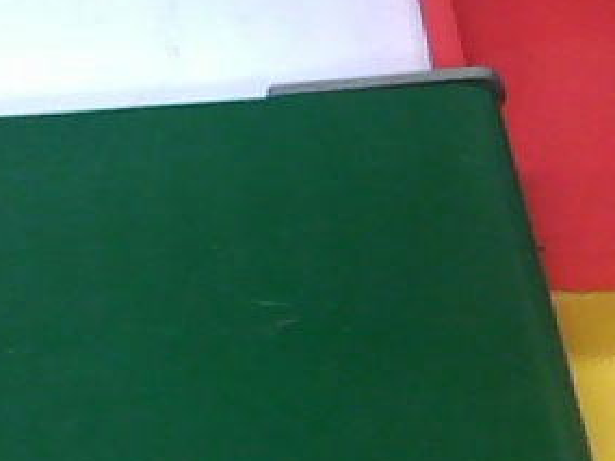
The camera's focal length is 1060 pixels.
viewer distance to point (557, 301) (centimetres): 37
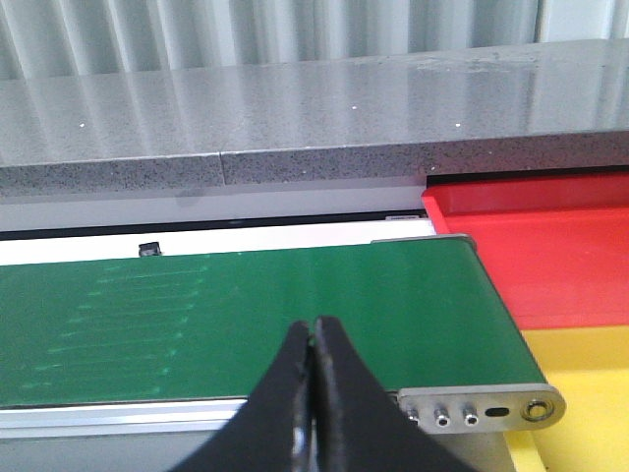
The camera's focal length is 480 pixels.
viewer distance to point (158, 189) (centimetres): 54
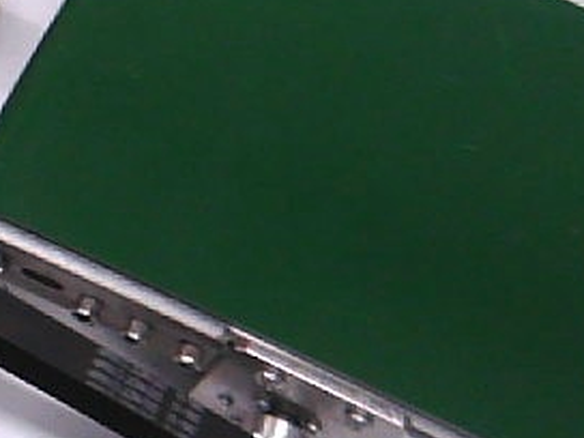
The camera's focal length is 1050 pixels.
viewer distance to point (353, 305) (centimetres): 28
